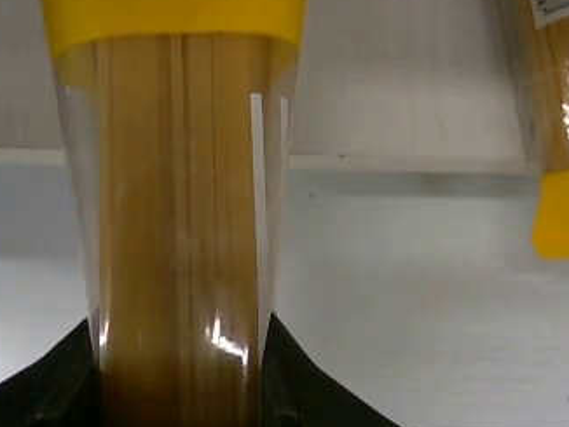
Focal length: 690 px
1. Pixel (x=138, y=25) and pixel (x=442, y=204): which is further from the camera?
Pixel (x=442, y=204).
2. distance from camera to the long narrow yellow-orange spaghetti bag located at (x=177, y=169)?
Approximately 114 mm.
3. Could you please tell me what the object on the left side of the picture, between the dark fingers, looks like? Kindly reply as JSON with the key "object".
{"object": "clear package of long golden-brown strands, like spaghetti, with a yellow end"}
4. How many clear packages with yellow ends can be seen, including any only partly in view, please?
There are two packages with yellow ends in view.
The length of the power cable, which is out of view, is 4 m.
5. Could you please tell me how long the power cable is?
The power cable is 4 m long.
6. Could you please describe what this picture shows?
A clear package with a yellow end, holding long golden-brown contents that look like spaghetti, is between dark gripper fingers in front of a pale surface, with part of a similar package at the upper right.
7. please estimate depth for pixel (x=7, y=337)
Approximately 249 mm.
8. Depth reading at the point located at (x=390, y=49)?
Approximately 229 mm.
